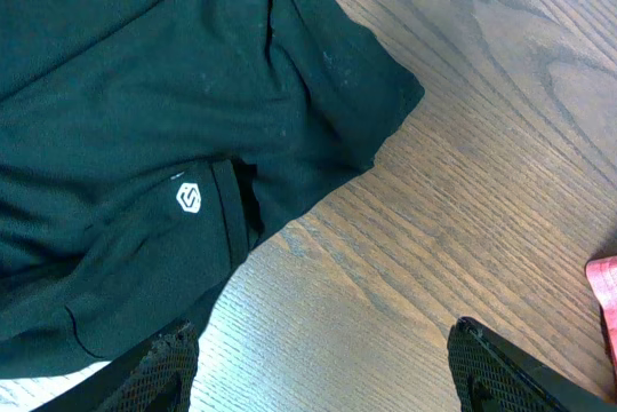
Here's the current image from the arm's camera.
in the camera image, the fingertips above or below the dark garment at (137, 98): below
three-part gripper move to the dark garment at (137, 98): 13 cm to the left / 3 cm up / 20 cm forward
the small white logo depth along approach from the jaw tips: 14 cm
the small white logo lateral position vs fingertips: 9 cm to the left
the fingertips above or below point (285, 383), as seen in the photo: above
